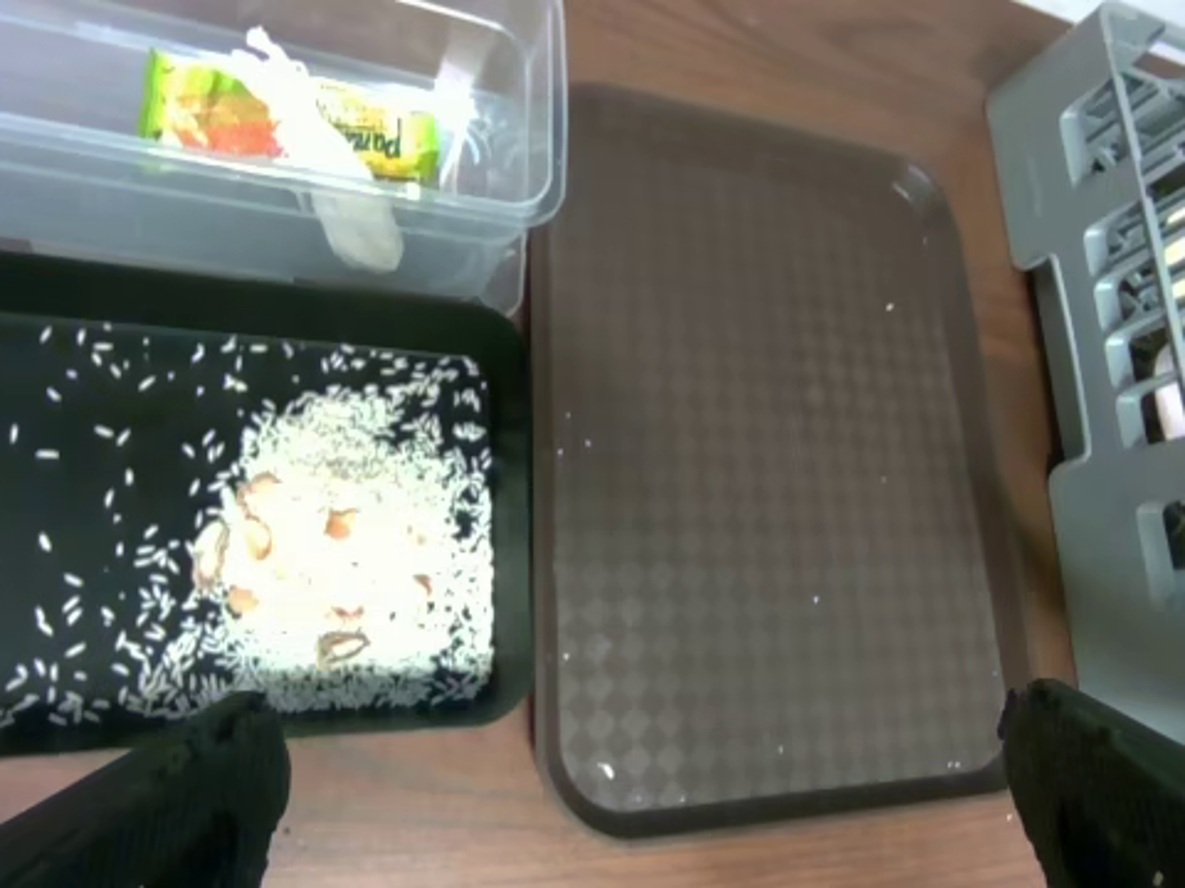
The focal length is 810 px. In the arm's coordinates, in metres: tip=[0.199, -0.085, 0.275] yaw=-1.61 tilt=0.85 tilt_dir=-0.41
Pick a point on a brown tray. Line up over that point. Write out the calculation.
Brown tray: pixel (783, 652)
Spot straight below the gripper: (379, 712)
Offset right in the image ≈ 0.200 m
Offset up in the image ≈ 0.032 m
Image right, in the arm's axes = (cos(yaw), sin(yaw)) = (cos(-1.61), sin(-1.61)) = (-0.039, -0.999)
Image up, in the arm's axes = (-sin(yaw), cos(yaw)) = (0.999, -0.039)
Move = offset right × image right + offset up × image up = 0.200 × (-0.039, -0.999) + 0.032 × (0.999, -0.039) = (0.024, -0.201) m
Goal = tip + move = (0.199, -0.085) + (0.024, -0.201) = (0.223, -0.286) m
Length of the move = √(0.024² + (-0.201)²) = 0.202 m
Lined up to begin with (within 0.02 m)? 0.202 ≥ 0.02, so no
